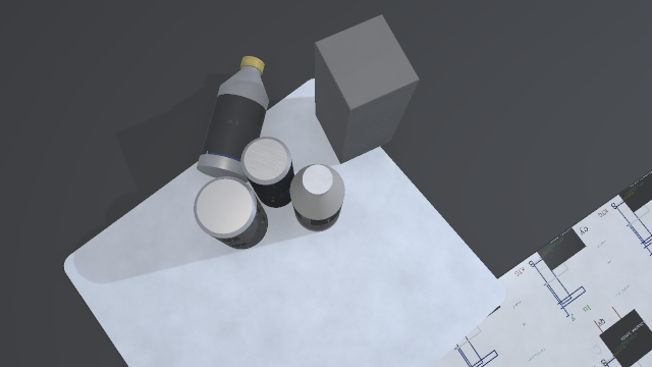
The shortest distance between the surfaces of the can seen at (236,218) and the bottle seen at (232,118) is 1.9 cm.
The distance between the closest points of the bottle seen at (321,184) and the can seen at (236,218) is 3.6 cm.
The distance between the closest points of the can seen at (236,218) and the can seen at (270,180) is 0.4 cm.
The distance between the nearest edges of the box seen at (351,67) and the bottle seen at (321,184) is 3.9 cm.
